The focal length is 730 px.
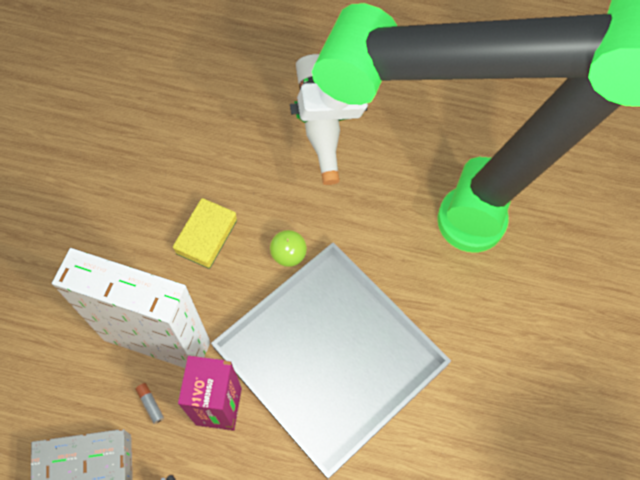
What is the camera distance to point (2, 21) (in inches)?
62.72

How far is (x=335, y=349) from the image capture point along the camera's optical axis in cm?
129.7

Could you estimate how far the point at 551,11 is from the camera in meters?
1.623

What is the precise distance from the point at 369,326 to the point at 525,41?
598 mm

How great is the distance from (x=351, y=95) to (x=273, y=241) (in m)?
0.360

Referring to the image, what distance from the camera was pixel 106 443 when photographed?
1.173 meters

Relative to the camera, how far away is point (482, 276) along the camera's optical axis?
1361 mm

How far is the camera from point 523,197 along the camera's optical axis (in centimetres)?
143.0

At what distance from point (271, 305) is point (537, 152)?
54.4 cm

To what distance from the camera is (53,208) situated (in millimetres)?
1408

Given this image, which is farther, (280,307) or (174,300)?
(280,307)

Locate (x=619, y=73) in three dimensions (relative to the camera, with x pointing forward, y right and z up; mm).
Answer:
(853, 351, 195)

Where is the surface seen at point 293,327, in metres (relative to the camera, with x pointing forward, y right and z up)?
(1.312, -0.048, -0.158)

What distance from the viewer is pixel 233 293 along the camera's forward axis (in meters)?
1.341

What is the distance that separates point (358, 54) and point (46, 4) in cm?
93.0

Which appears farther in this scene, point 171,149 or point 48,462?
point 171,149

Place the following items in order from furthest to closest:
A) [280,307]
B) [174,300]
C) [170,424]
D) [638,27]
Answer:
1. [280,307]
2. [170,424]
3. [174,300]
4. [638,27]
